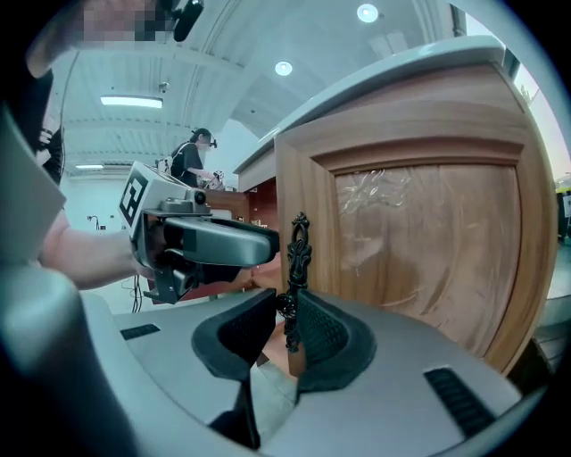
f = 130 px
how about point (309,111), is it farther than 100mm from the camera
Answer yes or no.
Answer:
Yes
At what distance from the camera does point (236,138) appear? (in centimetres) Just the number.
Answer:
344.4
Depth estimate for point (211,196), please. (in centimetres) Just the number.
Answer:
32.0
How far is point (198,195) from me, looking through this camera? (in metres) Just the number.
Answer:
0.153
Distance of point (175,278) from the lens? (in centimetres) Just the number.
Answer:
11.5
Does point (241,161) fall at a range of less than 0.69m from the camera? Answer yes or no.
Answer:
Yes
